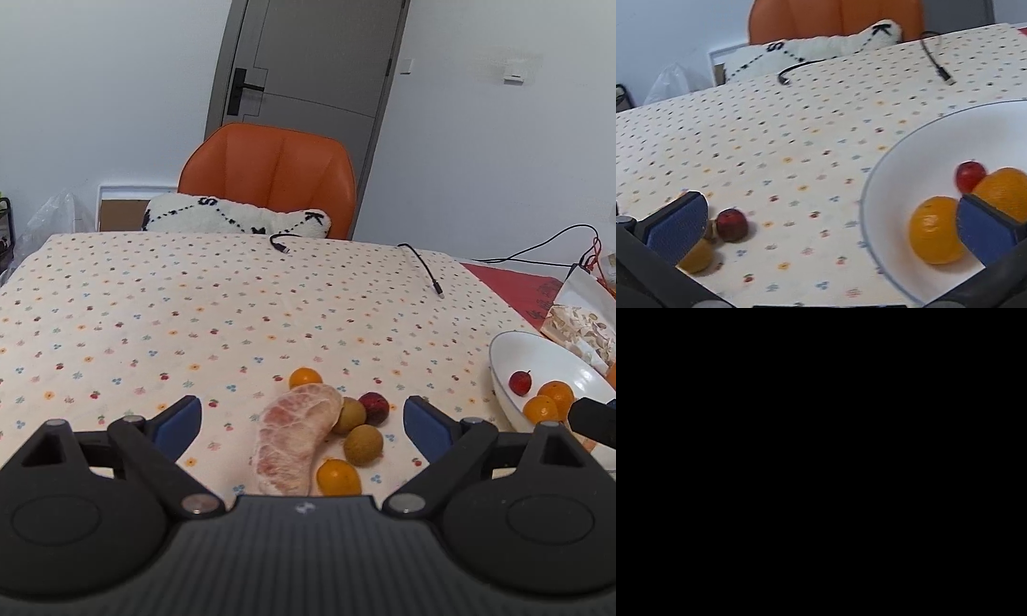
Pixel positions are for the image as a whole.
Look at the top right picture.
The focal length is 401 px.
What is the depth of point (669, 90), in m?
1.642
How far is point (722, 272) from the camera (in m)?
0.254
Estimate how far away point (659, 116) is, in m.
0.570
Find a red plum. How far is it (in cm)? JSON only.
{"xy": [731, 223], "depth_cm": 27.8}
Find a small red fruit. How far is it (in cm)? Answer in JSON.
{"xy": [970, 173], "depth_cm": 25.4}
